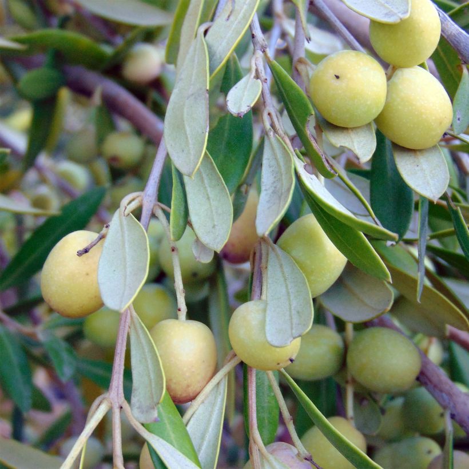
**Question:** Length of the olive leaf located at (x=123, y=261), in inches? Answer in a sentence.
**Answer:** That's around 1 inch.

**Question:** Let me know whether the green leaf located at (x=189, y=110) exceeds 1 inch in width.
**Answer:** no

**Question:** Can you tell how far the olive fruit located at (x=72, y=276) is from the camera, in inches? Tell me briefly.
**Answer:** 9 inches or so.

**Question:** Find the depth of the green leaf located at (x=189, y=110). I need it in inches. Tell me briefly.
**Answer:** Looks like 9 inches.

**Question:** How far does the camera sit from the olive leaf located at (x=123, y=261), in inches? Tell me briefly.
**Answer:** Around 8 inches.

